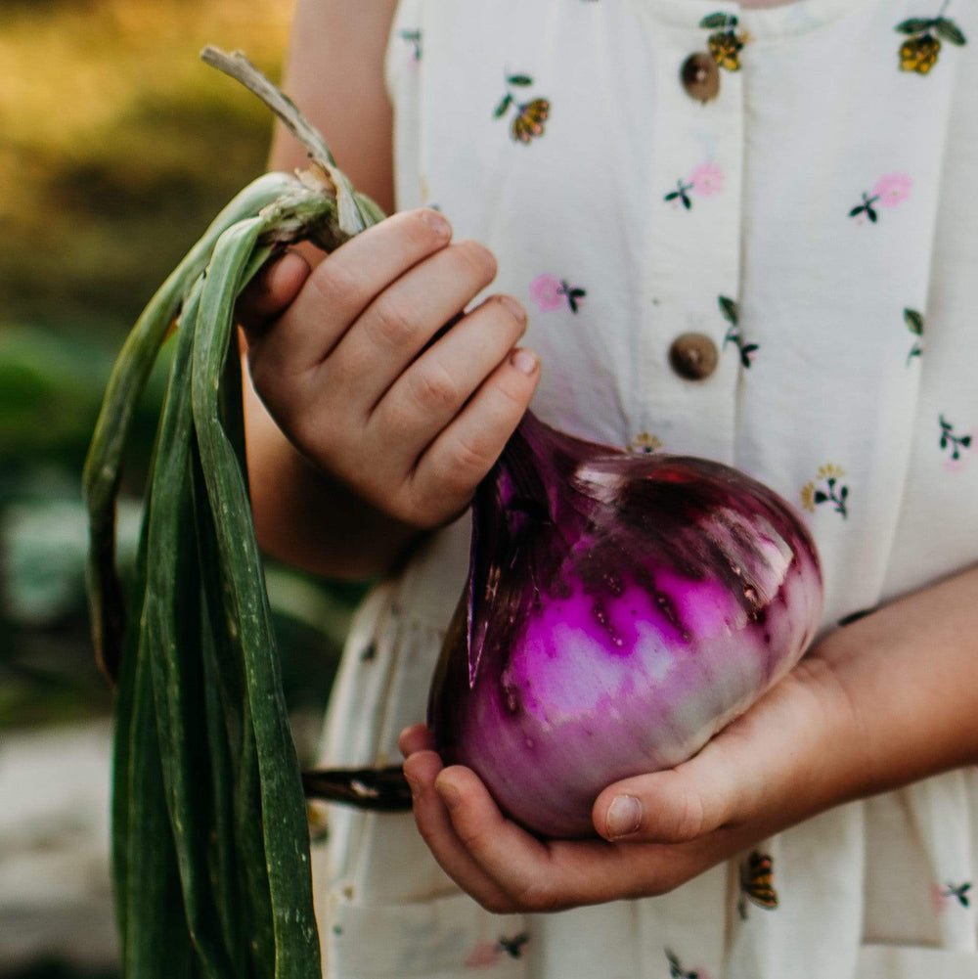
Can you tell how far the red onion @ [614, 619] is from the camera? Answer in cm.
It's about 33.7 cm away.
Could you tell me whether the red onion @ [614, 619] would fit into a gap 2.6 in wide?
no
